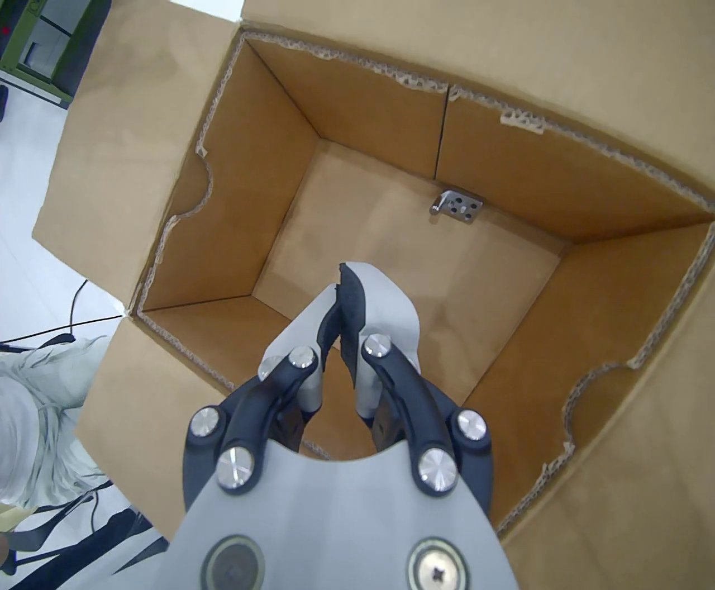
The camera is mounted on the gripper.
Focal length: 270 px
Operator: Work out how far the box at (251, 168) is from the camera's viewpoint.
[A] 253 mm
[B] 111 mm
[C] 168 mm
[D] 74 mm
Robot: [A]
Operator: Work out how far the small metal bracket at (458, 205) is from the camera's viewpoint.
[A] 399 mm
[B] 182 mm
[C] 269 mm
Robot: [C]
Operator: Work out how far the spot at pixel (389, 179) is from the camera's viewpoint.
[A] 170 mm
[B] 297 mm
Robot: [B]
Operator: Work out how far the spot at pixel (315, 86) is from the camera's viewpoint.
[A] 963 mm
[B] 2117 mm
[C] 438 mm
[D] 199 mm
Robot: [D]
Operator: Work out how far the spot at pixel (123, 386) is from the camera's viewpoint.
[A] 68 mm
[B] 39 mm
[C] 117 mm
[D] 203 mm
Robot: [D]
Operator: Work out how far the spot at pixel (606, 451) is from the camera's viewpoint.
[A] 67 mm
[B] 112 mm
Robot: [B]
